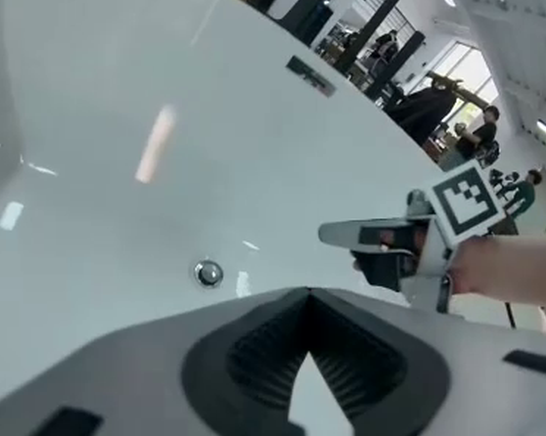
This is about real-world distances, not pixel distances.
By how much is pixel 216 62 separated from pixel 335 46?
226.2 cm

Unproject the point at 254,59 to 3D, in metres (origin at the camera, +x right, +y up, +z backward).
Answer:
(-0.038, 0.263, -0.314)

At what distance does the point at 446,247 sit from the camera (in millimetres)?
196

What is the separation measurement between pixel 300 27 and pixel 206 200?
2.810 metres

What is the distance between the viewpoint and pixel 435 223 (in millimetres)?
200

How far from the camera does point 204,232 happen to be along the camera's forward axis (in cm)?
45.9

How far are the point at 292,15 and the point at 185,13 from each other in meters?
2.720

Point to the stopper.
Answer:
(209, 272)

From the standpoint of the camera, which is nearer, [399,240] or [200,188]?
[399,240]

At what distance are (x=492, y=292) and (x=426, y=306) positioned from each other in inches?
3.56

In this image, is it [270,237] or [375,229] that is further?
[270,237]

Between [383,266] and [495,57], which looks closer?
[383,266]

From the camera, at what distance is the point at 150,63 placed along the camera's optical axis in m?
0.292

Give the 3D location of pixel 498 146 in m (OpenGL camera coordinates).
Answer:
(2.438, 0.704, -1.576)

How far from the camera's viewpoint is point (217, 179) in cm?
42.8

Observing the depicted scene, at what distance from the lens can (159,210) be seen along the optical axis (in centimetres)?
43.0

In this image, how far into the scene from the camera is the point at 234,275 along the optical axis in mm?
492

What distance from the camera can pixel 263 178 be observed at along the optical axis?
439 mm
